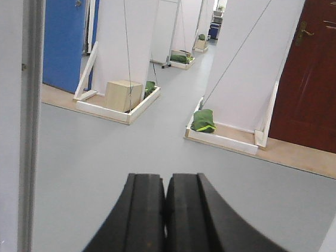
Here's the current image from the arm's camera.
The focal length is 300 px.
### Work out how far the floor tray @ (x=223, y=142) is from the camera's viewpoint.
2.603 metres

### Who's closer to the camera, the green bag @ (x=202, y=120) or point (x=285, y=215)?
Point (x=285, y=215)

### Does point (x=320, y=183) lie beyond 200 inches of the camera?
No

